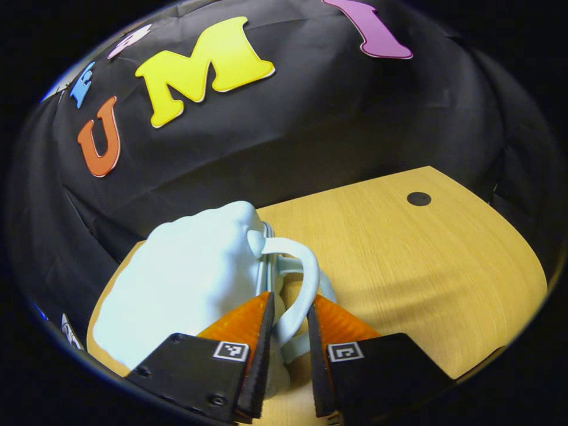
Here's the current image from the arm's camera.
1. Which one is farther, camera-wise: the bench near (x=438, y=267) or point (x=391, y=232)? Tell me briefly.
The more distant is point (x=391, y=232).
2. Can you tell how far point (x=394, y=209) is from the camera in inches? Tell me briefly.
Point (x=394, y=209) sits about 12.6 in away.
3. Okay, point (x=204, y=206) versus point (x=371, y=242): which one's closer to the camera? Tell me briefly.
Point (x=371, y=242) is nearer.
4. Of point (x=199, y=169) and point (x=156, y=268), which has the smaller depth? Tell me briefly.
I'd say point (x=156, y=268).
5. Depth to point (x=402, y=289), please. Report lengths in inches. Tell me briefly.
It's roughly 7.5 in from the lens.
